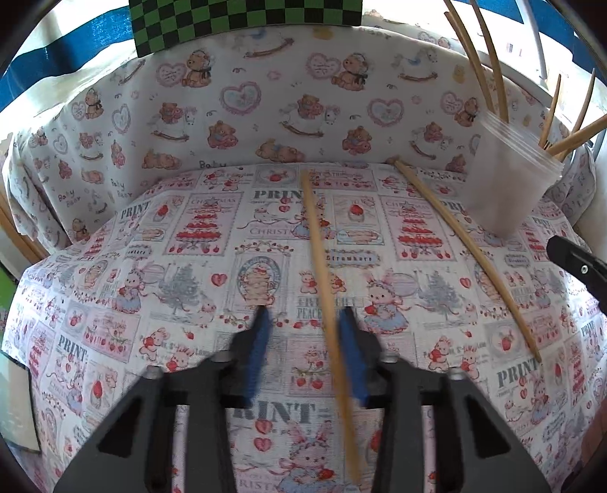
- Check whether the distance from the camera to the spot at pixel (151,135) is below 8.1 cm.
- Nope.
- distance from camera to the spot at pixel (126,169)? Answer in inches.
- About 7.7 in.
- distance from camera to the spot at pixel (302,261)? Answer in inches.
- About 6.1 in.
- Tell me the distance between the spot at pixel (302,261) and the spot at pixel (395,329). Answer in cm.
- About 7.4 cm.
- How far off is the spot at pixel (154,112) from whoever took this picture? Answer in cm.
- About 16.0 cm.
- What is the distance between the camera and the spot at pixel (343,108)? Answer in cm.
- About 18.1 cm.
